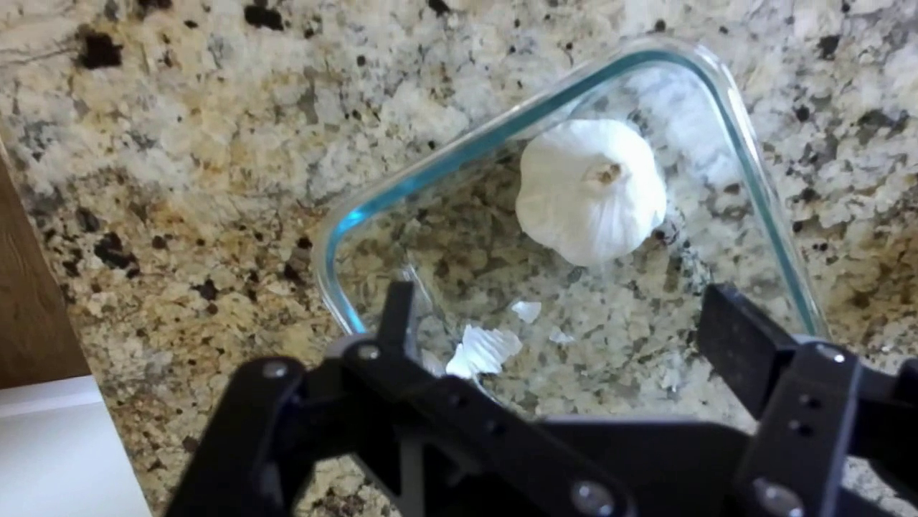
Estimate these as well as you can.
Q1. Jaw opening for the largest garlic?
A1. 5.9 centimeters

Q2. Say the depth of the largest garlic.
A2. 20.4 centimeters

